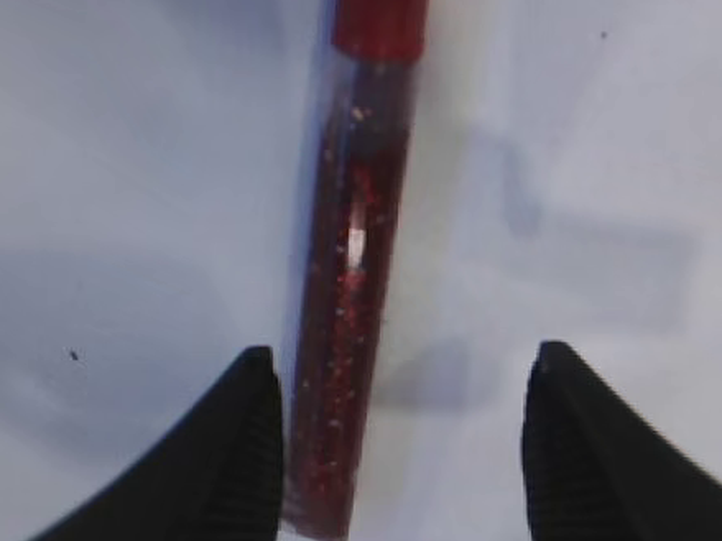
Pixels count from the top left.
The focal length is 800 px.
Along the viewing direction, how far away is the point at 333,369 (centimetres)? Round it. 15 cm
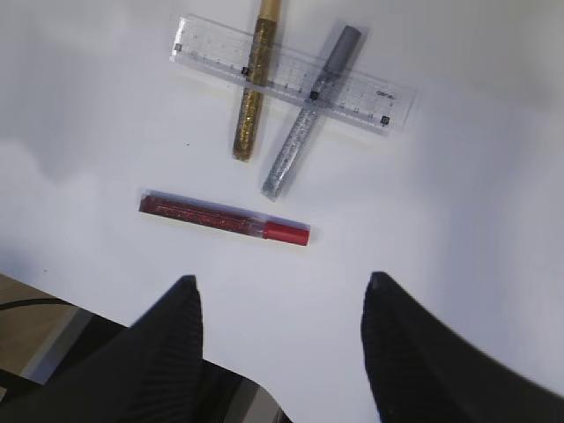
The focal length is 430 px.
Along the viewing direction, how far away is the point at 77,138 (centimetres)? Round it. 34 cm
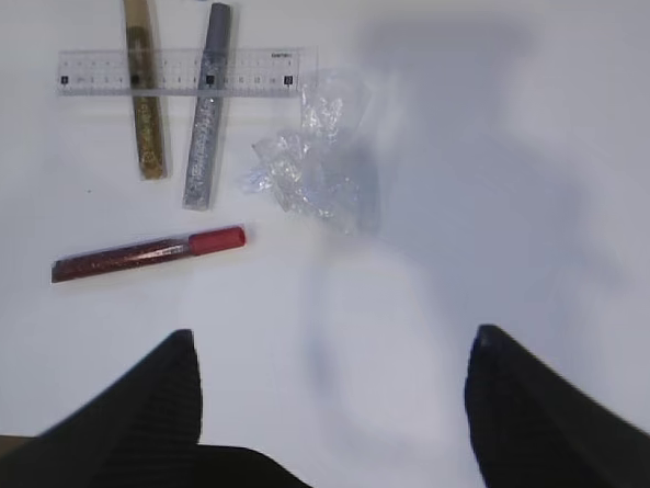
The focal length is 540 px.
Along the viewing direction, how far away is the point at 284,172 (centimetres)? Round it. 34 cm
